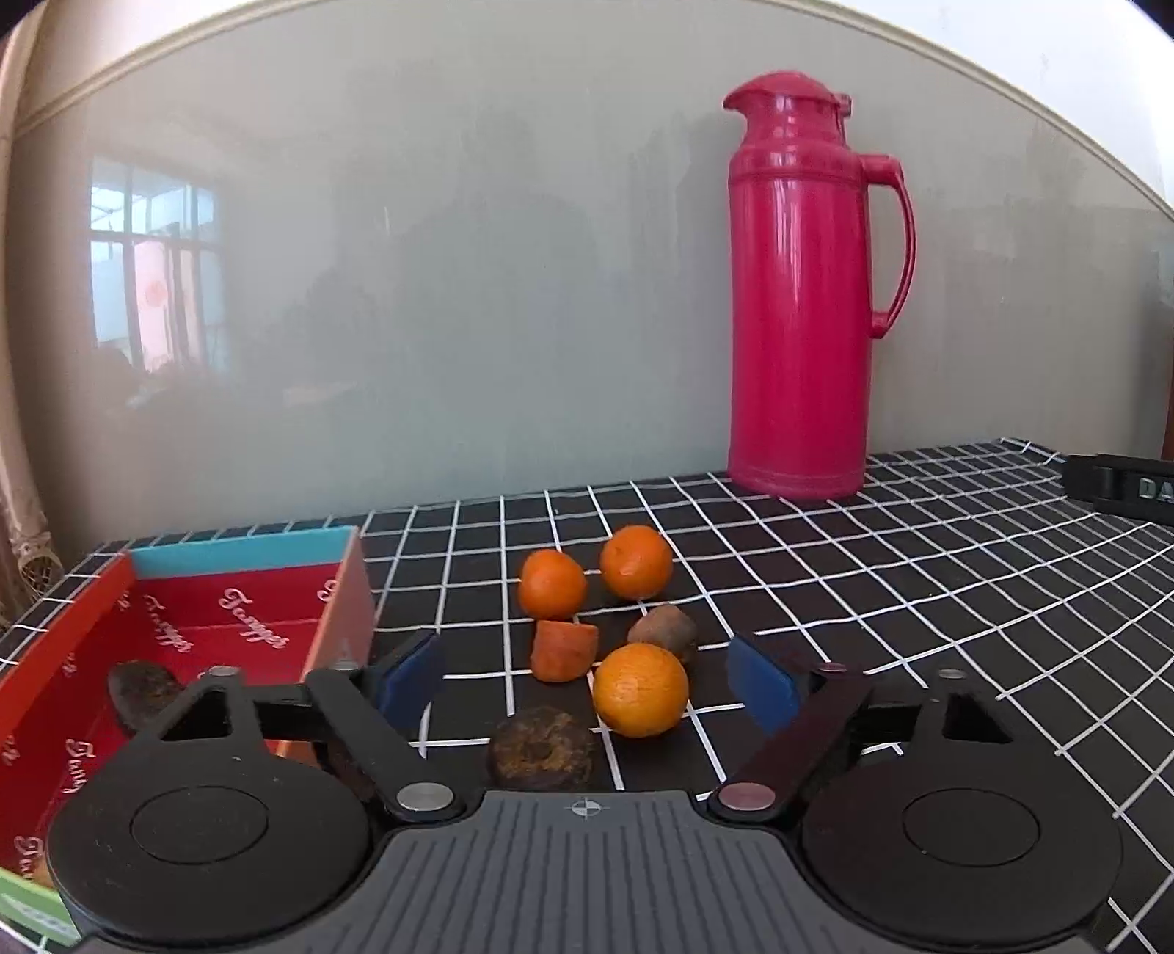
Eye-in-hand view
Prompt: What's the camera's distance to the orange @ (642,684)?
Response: 20.0 centimeters

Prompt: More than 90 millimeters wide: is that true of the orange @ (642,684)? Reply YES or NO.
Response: NO

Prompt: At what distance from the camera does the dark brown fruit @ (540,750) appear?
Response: 18.0 centimeters

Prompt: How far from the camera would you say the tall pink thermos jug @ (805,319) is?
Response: 40.6 centimeters

